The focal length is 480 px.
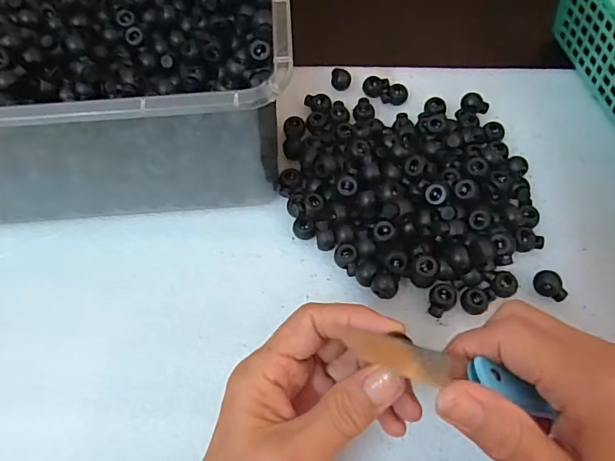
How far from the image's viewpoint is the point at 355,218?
34.5 centimetres

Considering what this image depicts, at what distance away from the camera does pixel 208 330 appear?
328 mm

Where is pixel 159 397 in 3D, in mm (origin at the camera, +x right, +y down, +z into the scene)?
(-93, 105, 312)

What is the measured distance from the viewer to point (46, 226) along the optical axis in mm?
371

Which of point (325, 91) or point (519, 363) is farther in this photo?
point (325, 91)

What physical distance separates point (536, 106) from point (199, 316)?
1.018 feet

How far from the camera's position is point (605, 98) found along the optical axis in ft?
1.216

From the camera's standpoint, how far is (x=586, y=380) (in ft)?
0.600

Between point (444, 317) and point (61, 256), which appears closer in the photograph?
point (444, 317)

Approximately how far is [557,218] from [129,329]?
1.037 ft

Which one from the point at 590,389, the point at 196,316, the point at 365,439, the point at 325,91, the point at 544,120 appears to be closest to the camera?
the point at 590,389

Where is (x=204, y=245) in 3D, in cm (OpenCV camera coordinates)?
(-7.4, 1.1, 35.4)

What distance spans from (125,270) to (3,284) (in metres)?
0.084

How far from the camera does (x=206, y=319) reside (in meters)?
0.332

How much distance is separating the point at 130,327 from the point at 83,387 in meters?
0.045

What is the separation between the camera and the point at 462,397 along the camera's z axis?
181mm

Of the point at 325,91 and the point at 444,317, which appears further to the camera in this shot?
the point at 325,91

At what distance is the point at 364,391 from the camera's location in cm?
21.6

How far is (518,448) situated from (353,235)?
0.181m

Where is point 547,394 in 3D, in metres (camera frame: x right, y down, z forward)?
(0.098, 0.067, 0.192)

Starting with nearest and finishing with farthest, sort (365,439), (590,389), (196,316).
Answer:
(590,389), (365,439), (196,316)

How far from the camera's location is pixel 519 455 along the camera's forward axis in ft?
0.589

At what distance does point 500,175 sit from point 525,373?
179 mm
